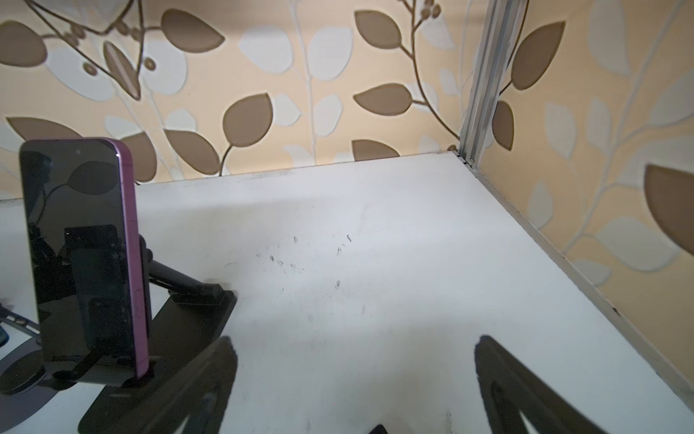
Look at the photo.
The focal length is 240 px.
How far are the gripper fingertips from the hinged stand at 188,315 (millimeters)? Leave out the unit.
223

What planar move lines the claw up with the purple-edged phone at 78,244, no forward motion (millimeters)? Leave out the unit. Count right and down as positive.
[-168, -3]

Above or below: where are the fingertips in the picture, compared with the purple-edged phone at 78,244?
below

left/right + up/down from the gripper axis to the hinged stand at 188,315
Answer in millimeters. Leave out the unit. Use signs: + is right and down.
[-162, 107]

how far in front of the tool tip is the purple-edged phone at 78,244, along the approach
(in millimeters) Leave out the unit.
64

